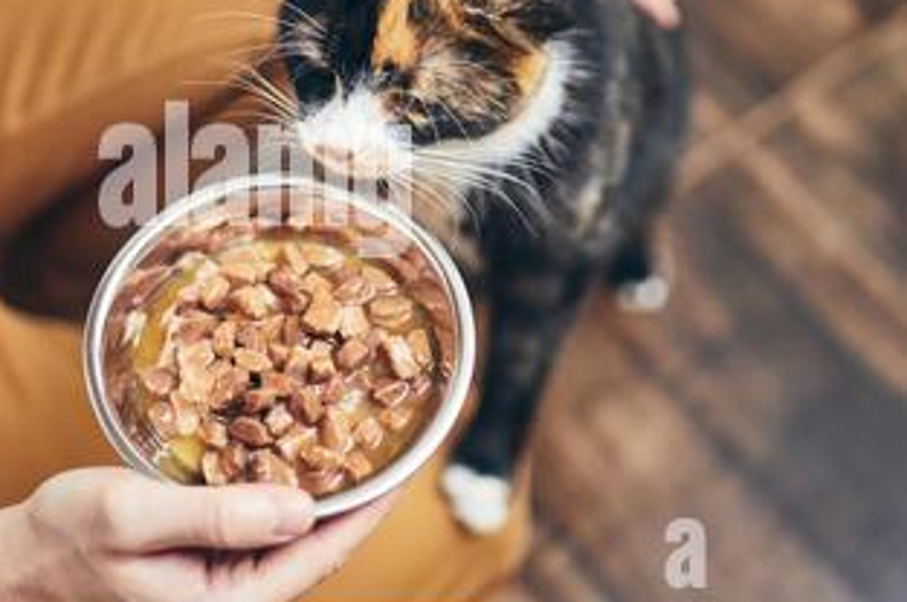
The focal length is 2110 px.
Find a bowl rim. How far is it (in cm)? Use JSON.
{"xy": [328, 192], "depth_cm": 70.3}
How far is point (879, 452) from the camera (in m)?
1.035
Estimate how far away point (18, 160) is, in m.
0.866
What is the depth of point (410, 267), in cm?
68.3
